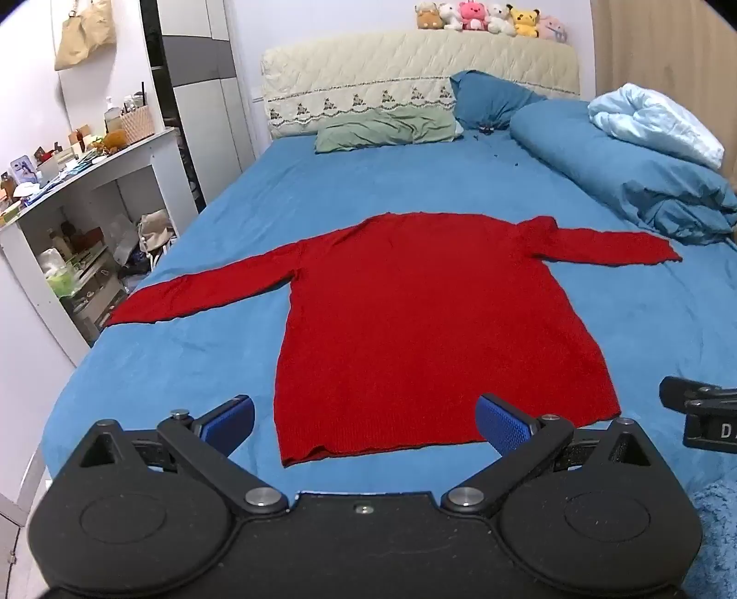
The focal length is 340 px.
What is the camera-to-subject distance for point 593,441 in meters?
0.08

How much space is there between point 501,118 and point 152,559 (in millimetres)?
1788

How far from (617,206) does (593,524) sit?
0.90 metres

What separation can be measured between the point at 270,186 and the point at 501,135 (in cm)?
105.0

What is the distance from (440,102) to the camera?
1488 mm

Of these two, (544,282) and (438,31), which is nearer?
(544,282)

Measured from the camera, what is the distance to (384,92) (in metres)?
1.50

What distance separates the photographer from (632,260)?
51.9cm

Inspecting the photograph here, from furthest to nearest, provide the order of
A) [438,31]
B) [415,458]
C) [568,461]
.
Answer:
[438,31] → [415,458] → [568,461]

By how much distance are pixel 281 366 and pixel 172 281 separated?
1.271 ft

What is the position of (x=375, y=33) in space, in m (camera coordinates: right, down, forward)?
(0.043, -1.511, 1.334)

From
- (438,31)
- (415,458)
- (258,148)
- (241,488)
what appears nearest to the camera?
(241,488)

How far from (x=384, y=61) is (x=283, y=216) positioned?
1.27 m

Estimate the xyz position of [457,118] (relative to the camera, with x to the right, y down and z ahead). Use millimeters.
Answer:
(444, -990, 1424)

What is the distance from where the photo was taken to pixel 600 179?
687mm

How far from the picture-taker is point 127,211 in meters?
1.09

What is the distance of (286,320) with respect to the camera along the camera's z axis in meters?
0.52

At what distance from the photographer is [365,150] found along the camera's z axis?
4.221 feet

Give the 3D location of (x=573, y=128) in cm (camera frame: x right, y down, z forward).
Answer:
(65.9, -61.0, 81.6)

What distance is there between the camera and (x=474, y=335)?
1.444 feet

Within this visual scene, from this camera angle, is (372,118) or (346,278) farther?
(372,118)

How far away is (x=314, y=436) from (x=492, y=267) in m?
0.40

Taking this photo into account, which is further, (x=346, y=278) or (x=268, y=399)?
(x=346, y=278)
